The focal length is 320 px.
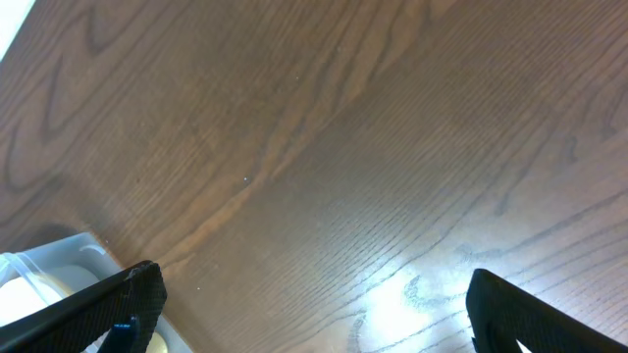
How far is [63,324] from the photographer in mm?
65

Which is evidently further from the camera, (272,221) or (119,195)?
(119,195)

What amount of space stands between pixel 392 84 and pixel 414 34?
4.8 cm

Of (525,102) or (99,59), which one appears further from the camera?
(99,59)

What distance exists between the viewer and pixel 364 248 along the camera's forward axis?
340 mm

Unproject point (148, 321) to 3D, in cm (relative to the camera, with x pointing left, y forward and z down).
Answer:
(4.7, 9.2, 4.3)

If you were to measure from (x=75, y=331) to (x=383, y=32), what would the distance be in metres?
0.308

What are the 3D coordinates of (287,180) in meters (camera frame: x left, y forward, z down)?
(0.026, 0.345, 0.006)

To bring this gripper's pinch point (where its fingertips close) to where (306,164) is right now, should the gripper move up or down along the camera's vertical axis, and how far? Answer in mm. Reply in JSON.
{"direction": "up", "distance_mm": 46}

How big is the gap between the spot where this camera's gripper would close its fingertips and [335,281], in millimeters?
274

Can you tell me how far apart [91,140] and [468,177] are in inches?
17.10

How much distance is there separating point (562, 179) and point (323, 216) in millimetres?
226

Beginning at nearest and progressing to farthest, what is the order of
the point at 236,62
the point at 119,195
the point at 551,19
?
the point at 551,19 → the point at 236,62 → the point at 119,195

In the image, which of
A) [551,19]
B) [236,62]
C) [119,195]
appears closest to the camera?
[551,19]

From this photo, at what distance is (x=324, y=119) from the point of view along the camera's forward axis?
324 millimetres

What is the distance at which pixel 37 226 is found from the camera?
0.438 meters

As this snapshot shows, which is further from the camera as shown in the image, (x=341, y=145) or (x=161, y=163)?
(x=161, y=163)

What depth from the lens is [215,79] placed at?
0.342 meters

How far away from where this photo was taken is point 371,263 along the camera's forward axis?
13.45 inches

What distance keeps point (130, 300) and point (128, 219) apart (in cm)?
36.9

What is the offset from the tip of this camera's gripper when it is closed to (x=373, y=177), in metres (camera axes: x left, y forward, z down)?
(-0.063, 0.229, -0.032)

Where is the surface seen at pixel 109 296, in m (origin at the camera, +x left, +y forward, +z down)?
(0.049, 0.077, 0.030)

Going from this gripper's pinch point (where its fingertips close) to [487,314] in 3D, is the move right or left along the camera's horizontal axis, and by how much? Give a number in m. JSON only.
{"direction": "right", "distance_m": 0.047}

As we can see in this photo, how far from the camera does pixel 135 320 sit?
3.35 inches

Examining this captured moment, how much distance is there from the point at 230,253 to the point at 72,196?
0.755ft

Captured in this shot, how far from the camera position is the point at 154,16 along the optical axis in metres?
0.343

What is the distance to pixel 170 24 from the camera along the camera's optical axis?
341mm
